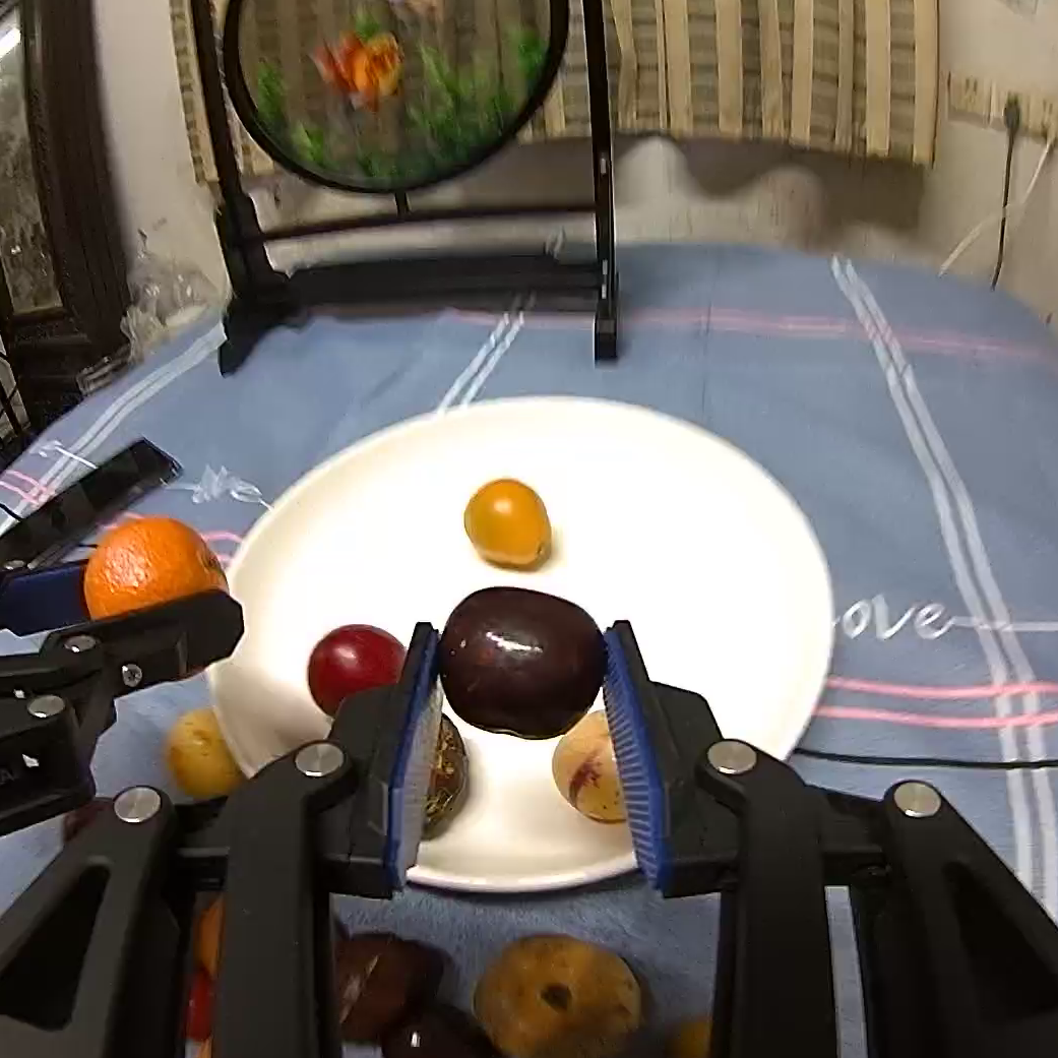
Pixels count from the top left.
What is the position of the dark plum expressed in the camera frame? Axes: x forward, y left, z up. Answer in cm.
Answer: (10.0, 0.1, -2.9)
